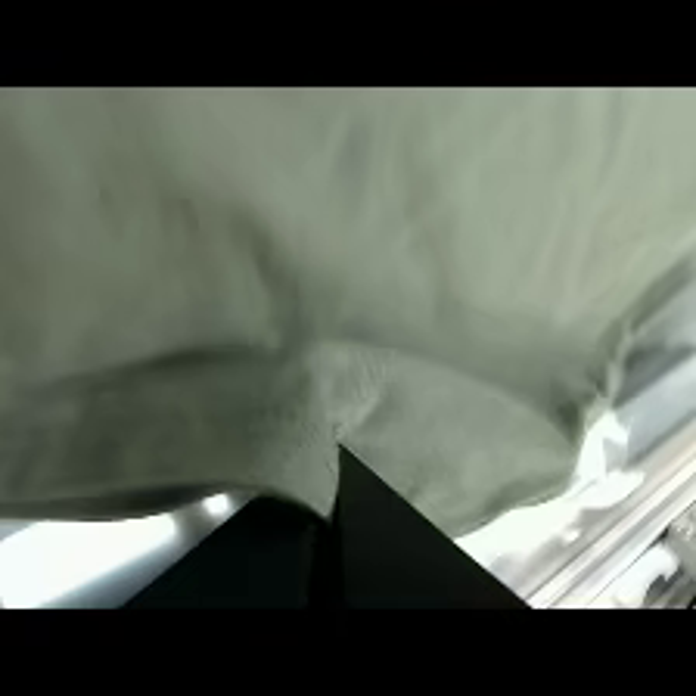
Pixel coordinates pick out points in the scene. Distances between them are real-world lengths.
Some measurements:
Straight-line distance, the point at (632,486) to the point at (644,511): 0.7 inches.
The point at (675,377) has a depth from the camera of 16.2 inches.
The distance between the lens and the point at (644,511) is 17.6 inches.
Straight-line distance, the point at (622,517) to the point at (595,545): 1.1 inches.
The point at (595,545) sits 17.0 inches from the camera.
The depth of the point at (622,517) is 17.5 inches.
